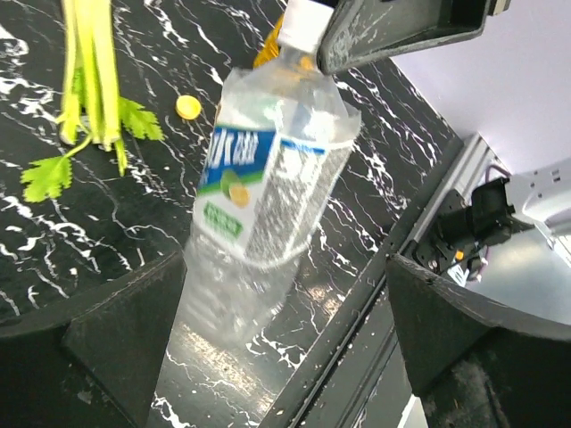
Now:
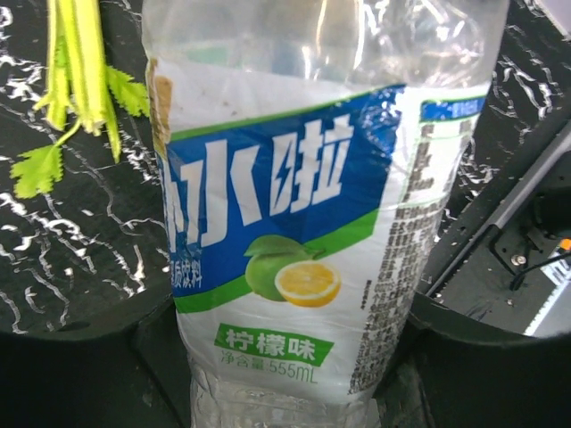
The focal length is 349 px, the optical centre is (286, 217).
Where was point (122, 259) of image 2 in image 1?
[126, 261]
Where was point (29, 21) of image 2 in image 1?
[44, 54]
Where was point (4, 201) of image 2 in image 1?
[9, 203]
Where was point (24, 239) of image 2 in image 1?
[29, 240]
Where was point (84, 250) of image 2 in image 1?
[89, 251]
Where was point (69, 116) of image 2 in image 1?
[78, 134]
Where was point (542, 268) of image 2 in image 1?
[448, 271]
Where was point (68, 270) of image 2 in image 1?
[73, 270]
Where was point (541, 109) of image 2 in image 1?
[430, 160]
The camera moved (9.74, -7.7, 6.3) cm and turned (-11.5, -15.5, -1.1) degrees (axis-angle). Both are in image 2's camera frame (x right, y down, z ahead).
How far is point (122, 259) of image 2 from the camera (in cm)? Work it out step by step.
In image 1: (126, 261)
Lens distortion: small
With the camera's turn undone = (126, 261) rotated by (11.5, 15.5, 1.1) degrees = (230, 188)
Shift in x = 230 - 122 = 108 px
Pixels from centre = 230 - 286 = -56 px
Depth = (focal length * move right - pixels from centre * move ahead) / shift = (349 * 9.74 - (-56) * 6.3) / 108 = (3399.26 - (-352.8)) / 108 = 3752.06 / 108 = 34.7 cm
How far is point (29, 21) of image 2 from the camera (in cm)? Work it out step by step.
In image 1: (44, 54)
Lens distortion: small
With the camera's turn undone = (44, 54) rotated by (11.5, 15.5, 1.1) degrees = (149, -14)
Shift in x = 149 - 29 = 120 px
Pixels from centre = 149 - 286 = -137 px
Depth = (focal length * move right - pixels from centre * move ahead) / shift = (349 * 9.74 - (-137) * 6.3) / 120 = (3399.26 - (-863.1)) / 120 = 4262.36 / 120 = 35.5 cm
